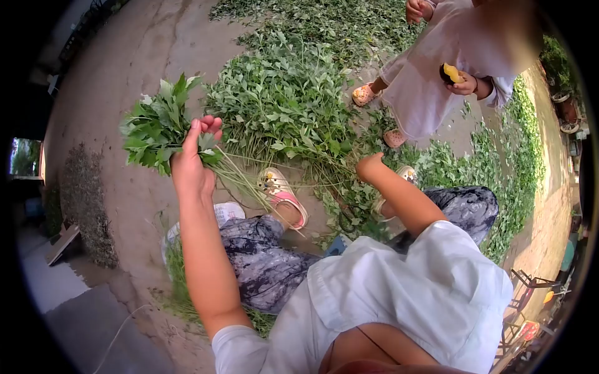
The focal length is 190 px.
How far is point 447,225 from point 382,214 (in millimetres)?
433

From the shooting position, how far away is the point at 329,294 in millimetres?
227

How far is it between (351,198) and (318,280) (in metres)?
0.51

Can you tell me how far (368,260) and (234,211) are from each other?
0.60 metres

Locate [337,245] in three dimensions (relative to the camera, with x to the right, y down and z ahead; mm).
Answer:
(130, 244, 704)

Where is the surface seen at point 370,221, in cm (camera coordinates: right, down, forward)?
(27.4, 16.0, 74.2)

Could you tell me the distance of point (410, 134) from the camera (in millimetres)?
493

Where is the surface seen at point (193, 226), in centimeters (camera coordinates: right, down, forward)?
(-14.4, 5.7, 21.6)

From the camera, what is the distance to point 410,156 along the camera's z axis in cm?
72.6

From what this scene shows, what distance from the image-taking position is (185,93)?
7.71 inches

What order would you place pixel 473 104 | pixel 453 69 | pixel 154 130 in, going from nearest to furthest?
pixel 154 130, pixel 453 69, pixel 473 104

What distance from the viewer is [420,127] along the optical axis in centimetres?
43.7

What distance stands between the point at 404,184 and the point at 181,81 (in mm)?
430

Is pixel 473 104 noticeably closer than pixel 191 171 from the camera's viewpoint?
No

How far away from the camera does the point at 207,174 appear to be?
24.0 cm

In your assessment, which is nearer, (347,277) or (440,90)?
(347,277)

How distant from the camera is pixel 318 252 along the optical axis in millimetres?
748

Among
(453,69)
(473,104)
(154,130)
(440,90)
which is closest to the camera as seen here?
(154,130)

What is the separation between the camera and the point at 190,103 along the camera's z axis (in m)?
0.74

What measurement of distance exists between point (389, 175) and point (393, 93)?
25.4 centimetres

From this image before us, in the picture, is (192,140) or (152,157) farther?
(192,140)

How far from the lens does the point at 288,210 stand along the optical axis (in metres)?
0.63

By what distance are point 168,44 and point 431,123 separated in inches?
55.85
